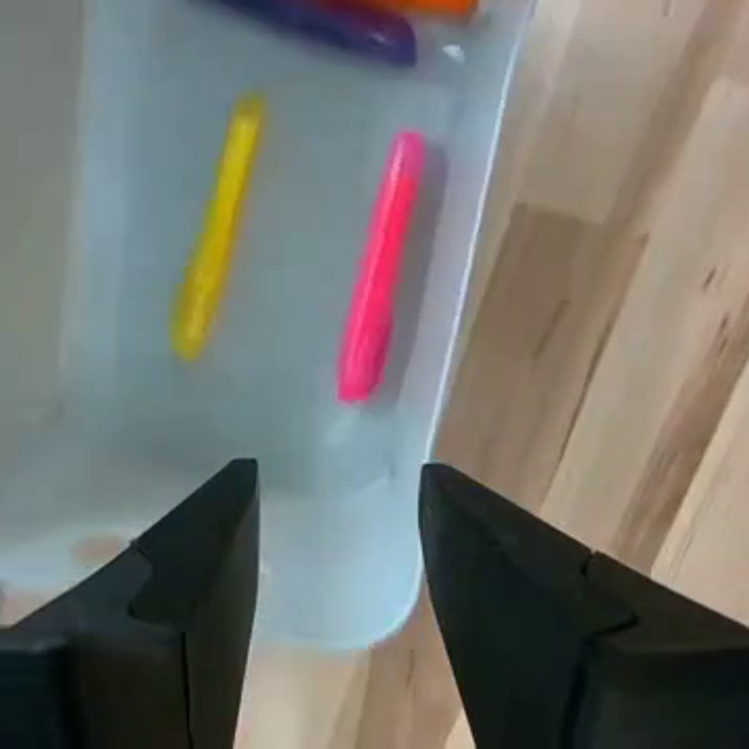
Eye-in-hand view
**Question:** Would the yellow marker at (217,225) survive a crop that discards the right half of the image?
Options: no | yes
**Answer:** yes

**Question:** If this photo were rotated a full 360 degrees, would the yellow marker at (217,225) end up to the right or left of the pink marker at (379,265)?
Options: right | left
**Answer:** left

